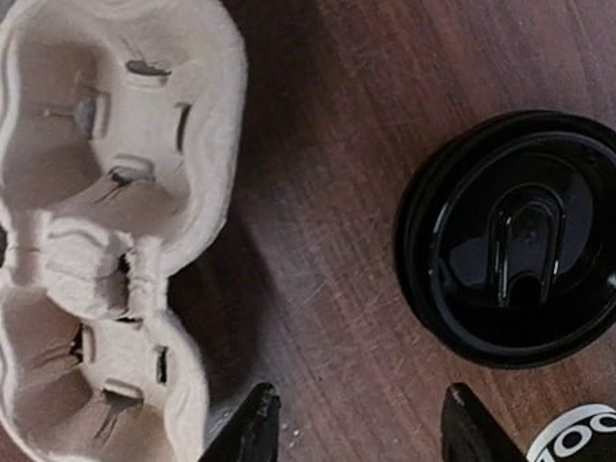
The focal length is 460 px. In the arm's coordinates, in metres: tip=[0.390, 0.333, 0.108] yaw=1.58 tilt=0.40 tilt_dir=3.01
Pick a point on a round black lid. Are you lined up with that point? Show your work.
Round black lid: pixel (526, 227)
Going straight down, the gripper lands at: (346, 290)
Gap right in the image ≈ 0.062 m
Gap up in the image ≈ 0.030 m
Image right, in the arm's axes = (cos(yaw), sin(yaw)) = (cos(1.58), sin(1.58)) = (-0.009, 1.000)
Image up, in the arm's axes = (-sin(yaw), cos(yaw)) = (-1.000, -0.009)
Move = gap right × image right + gap up × image up = 0.062 × (-0.009, 1.000) + 0.030 × (-1.000, -0.009) = (-0.031, 0.062) m
New position = tip + move = (0.390, 0.333) + (-0.031, 0.062) = (0.359, 0.395) m
Length of the move = √((-0.031)² + 0.062²) = 0.069 m
Lined up (within 0.02 m)? 0.069 ≥ 0.02, so no
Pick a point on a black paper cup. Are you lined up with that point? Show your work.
Black paper cup: pixel (595, 449)
Going straight down, the gripper lands at: (346, 290)
Gap right in the image ≈ 0.108 m
Gap up in the image ≈ -0.076 m
Image right, in the arm's axes = (cos(yaw), sin(yaw)) = (cos(1.58), sin(1.58)) = (-0.009, 1.000)
Image up, in the arm's axes = (-sin(yaw), cos(yaw)) = (-1.000, -0.009)
Move = gap right × image right + gap up × image up = 0.108 × (-0.009, 1.000) + (-0.076) × (-1.000, -0.009) = (0.075, 0.109) m
New position = tip + move = (0.390, 0.333) + (0.075, 0.109) = (0.465, 0.442) m
Length of the move = √(0.075² + 0.109²) = 0.132 m
Lined up (within 0.02 m)? 0.132 ≥ 0.02, so no
